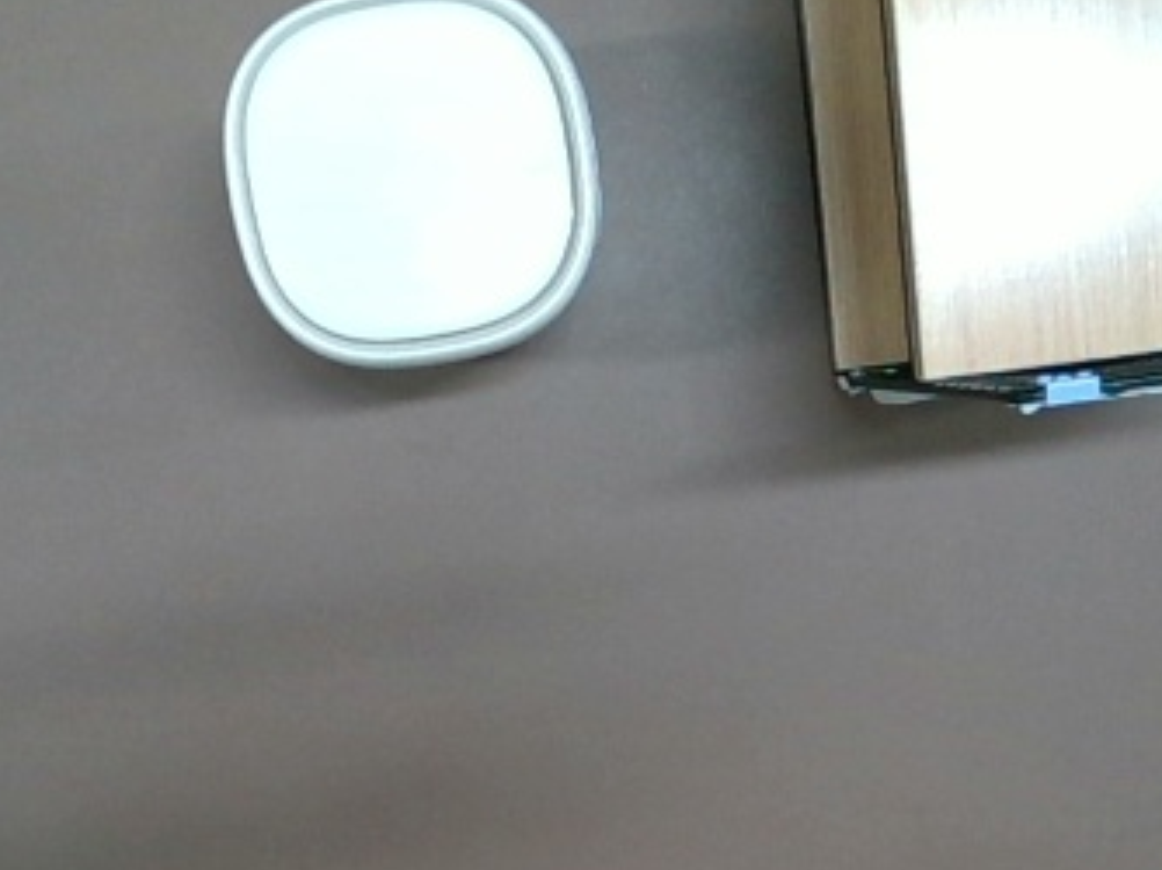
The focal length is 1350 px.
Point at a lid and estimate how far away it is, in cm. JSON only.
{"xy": [405, 120], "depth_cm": 47.7}
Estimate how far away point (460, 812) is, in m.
0.672
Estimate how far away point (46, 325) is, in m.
0.626
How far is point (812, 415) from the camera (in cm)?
63.4
